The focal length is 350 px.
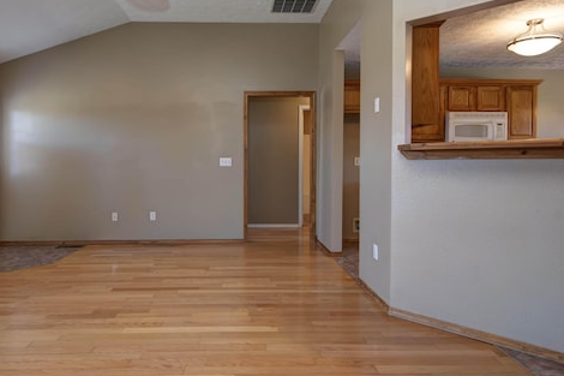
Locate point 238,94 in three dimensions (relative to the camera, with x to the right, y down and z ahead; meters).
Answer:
(-0.62, -1.31, 4.78)

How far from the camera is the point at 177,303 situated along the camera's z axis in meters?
2.80

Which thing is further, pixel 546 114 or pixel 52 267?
pixel 546 114

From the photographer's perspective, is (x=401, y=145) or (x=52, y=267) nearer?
(x=401, y=145)

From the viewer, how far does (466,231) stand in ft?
7.82

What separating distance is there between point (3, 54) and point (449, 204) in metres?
5.30

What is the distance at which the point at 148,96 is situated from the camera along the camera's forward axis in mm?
4652

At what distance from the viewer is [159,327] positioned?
2383 millimetres

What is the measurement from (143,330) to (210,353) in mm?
561

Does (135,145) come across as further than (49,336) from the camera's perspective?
Yes

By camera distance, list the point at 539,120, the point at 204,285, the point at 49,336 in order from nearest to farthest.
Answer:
1. the point at 49,336
2. the point at 204,285
3. the point at 539,120

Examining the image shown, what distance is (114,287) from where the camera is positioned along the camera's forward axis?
310 cm

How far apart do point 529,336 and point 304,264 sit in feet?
6.94

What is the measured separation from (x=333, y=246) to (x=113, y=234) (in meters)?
2.96

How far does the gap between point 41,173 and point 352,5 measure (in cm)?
442

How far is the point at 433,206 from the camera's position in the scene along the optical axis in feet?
8.12

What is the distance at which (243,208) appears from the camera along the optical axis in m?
4.91

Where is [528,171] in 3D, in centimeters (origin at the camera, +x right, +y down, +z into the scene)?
(144, -11, 217)

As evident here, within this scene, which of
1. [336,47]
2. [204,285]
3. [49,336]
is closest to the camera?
[49,336]

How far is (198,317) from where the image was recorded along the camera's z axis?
2545 mm

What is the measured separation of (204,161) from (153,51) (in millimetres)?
1673

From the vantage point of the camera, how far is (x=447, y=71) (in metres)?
5.40

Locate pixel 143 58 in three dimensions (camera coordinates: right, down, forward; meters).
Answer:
(-1.91, -1.78, 4.59)
